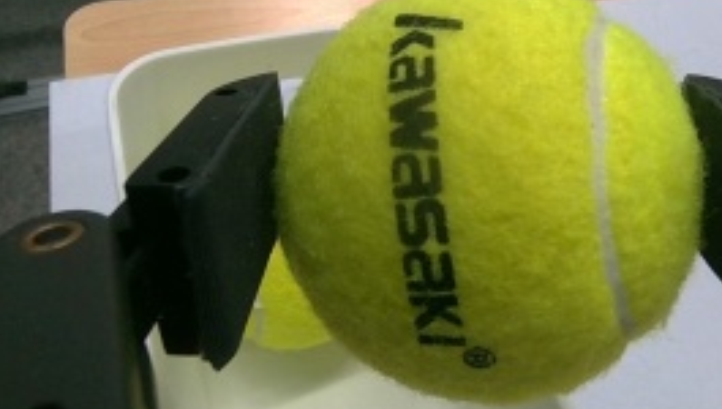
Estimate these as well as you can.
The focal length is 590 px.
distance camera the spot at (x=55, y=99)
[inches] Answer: Approx. 13 in.
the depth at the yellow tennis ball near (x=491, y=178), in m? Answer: Approx. 0.06 m.
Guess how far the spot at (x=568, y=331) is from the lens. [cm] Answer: Approx. 7 cm.
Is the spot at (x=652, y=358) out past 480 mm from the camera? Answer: No.
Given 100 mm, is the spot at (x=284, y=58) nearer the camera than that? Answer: No.
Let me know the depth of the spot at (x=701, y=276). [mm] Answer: Approx. 272 mm.
